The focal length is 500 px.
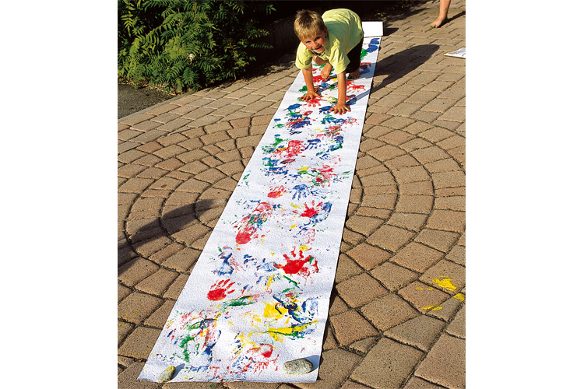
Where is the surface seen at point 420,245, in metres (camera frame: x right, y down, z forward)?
(0.70, 0.28, 2.74)

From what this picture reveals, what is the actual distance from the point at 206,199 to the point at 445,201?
1528 millimetres

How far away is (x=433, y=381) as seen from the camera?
198 centimetres

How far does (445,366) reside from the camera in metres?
2.04

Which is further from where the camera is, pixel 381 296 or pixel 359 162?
pixel 359 162

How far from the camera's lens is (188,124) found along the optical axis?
15.1ft

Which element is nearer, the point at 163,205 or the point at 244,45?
the point at 163,205

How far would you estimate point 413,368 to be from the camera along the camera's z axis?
2.04m

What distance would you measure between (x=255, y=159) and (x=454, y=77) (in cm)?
237

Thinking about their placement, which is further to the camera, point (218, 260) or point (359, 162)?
point (359, 162)

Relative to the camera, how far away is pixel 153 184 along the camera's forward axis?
11.9ft

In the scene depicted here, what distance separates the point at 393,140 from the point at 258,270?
68.5 inches

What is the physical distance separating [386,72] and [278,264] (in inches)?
128

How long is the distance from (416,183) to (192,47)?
2995mm

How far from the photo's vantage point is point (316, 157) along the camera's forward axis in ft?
12.3

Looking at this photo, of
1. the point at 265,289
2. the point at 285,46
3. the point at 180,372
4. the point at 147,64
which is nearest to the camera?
the point at 180,372

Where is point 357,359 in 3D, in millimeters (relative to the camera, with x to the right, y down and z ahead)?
(272, 693, 2113)

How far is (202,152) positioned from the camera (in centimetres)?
402

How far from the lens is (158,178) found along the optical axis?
370 centimetres

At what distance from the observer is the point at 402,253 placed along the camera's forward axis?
8.84 feet

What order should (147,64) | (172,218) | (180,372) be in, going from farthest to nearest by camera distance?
(147,64), (172,218), (180,372)

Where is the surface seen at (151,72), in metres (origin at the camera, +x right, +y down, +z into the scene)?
(-1.49, -1.29, 5.35)

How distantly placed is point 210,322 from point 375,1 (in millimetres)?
7162
